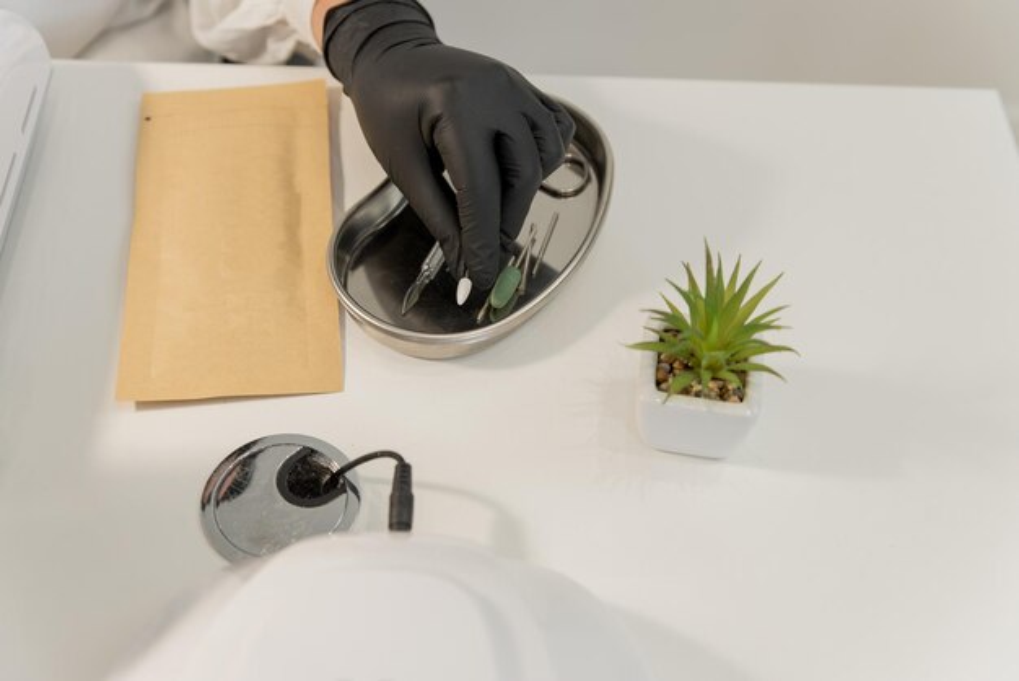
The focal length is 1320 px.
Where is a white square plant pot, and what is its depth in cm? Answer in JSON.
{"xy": [692, 416], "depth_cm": 65.8}
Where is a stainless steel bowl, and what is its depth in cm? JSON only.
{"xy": [404, 246], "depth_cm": 75.5}
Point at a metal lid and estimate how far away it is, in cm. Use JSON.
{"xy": [275, 496], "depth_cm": 66.7}
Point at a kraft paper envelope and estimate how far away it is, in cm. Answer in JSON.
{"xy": [231, 248], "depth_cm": 75.0}
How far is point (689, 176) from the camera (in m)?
0.793
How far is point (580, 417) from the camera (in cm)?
70.4
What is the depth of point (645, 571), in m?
0.661
